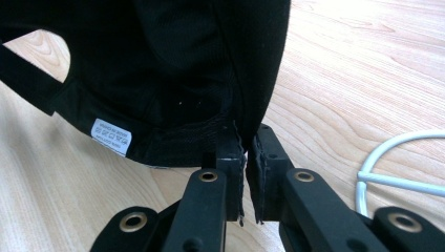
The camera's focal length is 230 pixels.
Let me know whether the small white label at pixel (110, 136) exceeds 0.03 meters in width.
a: No b: Yes

a

How far does the small white label at pixel (110, 136) lie from the point of view of this shot?
a: 0.938 meters b: 0.527 meters c: 0.296 meters d: 0.166 meters

d

